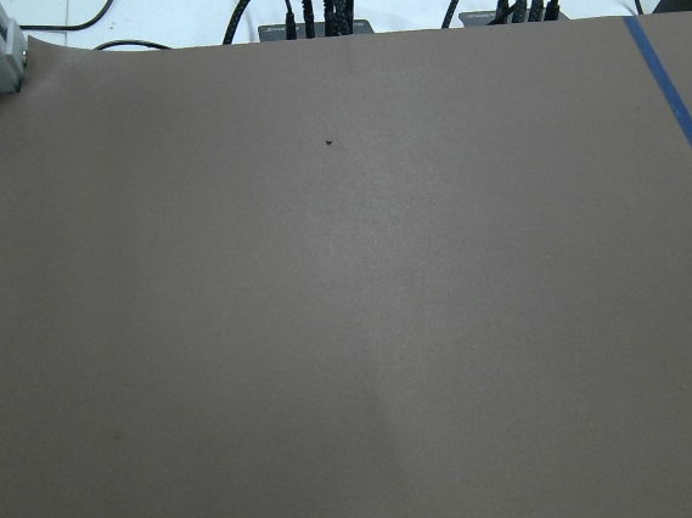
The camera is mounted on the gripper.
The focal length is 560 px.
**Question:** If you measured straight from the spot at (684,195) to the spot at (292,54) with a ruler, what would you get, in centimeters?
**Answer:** 23.7 centimeters or so.

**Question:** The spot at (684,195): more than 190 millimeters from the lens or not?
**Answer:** Yes

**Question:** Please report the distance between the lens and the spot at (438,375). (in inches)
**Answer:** Looks like 9.9 inches.

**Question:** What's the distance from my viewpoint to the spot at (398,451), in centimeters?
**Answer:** 23.6 centimeters.

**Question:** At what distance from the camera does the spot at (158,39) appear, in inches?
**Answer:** Maybe 18.9 inches.

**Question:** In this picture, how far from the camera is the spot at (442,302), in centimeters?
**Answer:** 26.9 centimeters from the camera.

